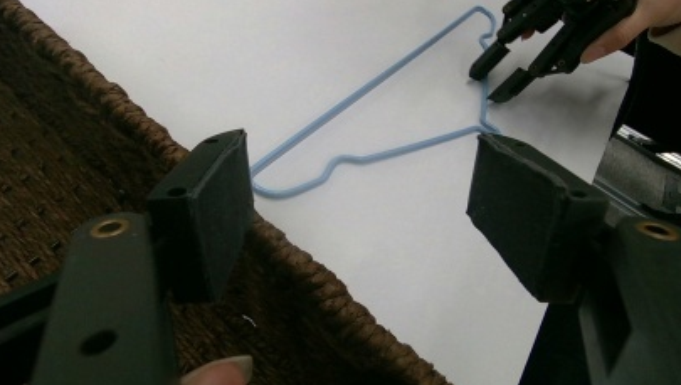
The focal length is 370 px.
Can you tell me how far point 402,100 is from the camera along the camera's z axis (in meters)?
0.337

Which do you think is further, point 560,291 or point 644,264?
point 560,291

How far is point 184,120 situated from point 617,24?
348 millimetres

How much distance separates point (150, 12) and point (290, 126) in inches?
7.05

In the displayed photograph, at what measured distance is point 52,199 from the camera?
0.216 m

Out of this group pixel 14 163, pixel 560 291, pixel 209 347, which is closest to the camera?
pixel 560 291

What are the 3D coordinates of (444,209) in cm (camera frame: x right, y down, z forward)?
(7.9, 1.3, 27.8)

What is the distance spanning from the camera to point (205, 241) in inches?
3.11

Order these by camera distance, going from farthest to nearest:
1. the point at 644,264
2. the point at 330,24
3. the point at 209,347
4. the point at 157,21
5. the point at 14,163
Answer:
the point at 330,24
the point at 157,21
the point at 14,163
the point at 209,347
the point at 644,264

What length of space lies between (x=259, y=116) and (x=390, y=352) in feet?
0.765

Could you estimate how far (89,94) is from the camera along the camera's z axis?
127 millimetres

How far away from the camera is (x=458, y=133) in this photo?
32.8 cm

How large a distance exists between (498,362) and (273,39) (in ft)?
1.054

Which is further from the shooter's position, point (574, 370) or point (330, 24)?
point (330, 24)

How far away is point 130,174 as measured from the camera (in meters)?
0.168

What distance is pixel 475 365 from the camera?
0.217m

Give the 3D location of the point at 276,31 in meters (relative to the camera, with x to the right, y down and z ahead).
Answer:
(-0.062, -0.157, 0.355)

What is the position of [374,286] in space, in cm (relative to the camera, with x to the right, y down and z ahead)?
(2.1, 6.0, 23.1)

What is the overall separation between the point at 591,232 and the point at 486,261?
195mm

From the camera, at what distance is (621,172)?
4.319 ft

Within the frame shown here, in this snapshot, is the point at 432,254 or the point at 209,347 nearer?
the point at 209,347

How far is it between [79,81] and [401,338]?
20.0cm

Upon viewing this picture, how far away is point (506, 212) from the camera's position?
96 millimetres
